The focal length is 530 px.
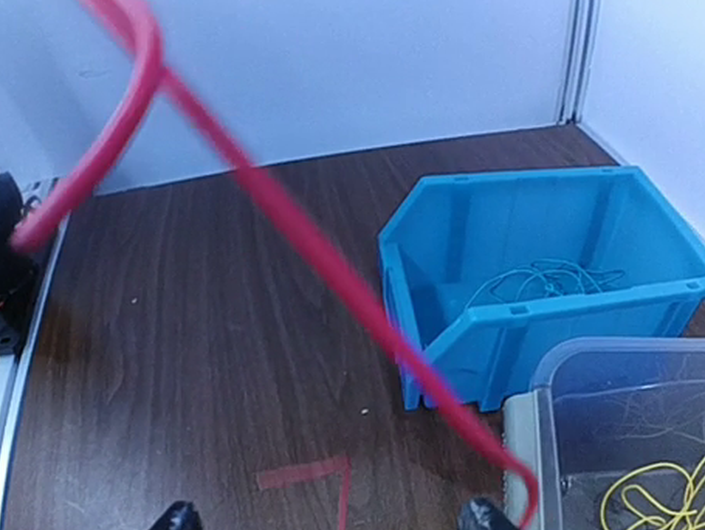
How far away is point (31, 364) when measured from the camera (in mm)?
413

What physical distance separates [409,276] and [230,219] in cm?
21.9

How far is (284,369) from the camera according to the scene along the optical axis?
41.4 cm

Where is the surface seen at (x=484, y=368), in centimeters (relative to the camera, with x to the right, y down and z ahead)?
(8.9, 7.0, 34.4)

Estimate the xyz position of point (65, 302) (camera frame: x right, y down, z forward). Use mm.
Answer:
(-285, 40, 471)

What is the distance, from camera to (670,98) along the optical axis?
54.6cm

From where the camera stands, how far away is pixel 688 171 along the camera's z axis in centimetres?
54.4

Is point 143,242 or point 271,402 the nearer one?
point 271,402

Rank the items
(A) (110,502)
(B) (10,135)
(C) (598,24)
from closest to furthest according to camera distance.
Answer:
(A) (110,502) < (B) (10,135) < (C) (598,24)

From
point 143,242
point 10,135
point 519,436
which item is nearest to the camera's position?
point 519,436

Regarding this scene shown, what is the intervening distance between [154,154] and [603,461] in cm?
58.7

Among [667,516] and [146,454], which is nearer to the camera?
[667,516]

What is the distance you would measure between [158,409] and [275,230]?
0.23 meters

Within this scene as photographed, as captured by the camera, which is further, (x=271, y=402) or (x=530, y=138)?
(x=530, y=138)

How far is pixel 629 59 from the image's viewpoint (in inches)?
23.69

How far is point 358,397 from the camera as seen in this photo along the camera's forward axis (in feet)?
1.29

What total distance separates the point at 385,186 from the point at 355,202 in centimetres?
4.5

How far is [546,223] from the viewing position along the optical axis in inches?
17.35

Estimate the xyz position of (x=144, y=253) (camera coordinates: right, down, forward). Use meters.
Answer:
(-0.218, -0.011, 0.523)

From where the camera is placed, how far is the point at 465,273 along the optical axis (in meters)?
0.47

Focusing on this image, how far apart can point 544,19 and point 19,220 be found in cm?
69.9

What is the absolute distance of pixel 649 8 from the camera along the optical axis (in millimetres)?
532

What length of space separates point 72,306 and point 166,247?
118 millimetres
